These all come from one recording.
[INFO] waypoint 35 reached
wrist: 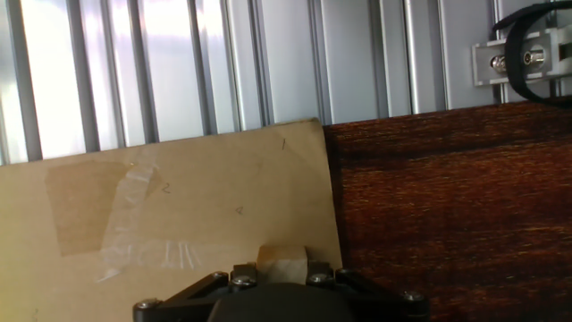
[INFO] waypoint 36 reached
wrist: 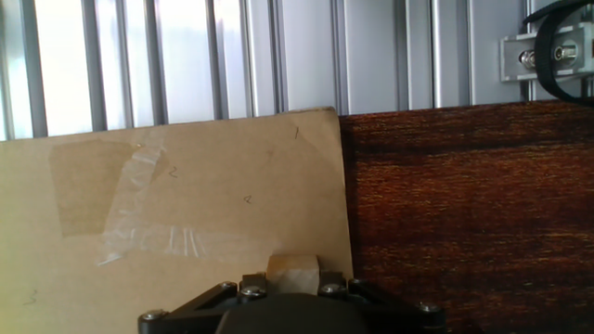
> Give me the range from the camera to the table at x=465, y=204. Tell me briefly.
11.0 inches or so.
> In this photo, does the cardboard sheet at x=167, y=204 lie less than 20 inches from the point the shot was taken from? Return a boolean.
True
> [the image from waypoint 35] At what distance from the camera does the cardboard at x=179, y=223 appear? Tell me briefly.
Depth: 10.7 inches.
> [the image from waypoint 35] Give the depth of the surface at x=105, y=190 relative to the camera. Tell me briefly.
About 10.6 inches.
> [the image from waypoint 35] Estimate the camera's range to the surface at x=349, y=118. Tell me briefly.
It's 11.0 inches away.
